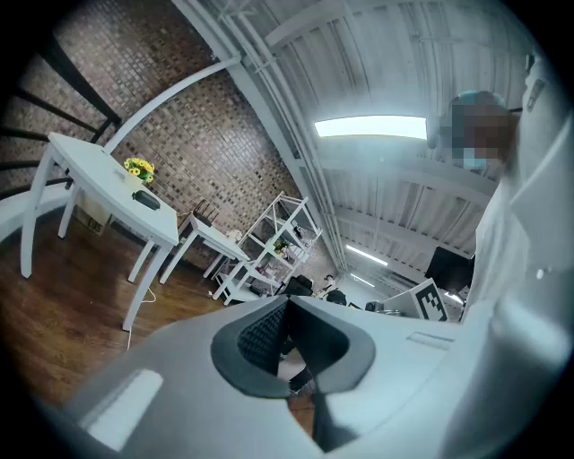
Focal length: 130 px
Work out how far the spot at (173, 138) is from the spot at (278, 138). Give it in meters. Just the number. 1.525
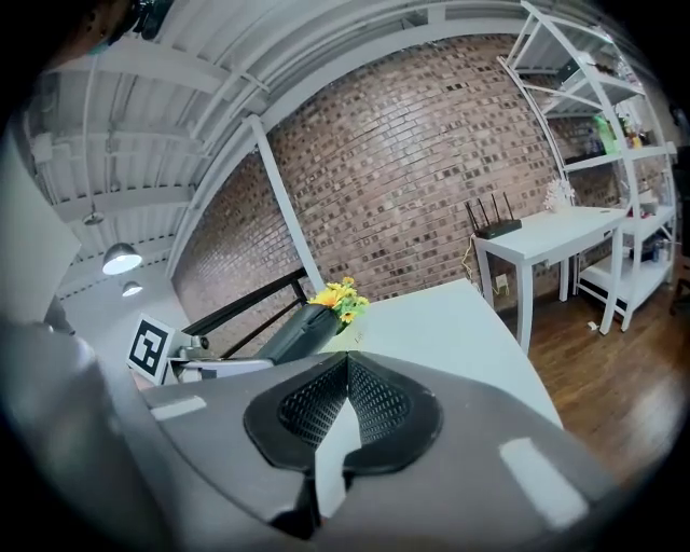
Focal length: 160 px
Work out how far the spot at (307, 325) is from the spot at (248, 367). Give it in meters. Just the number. 0.074
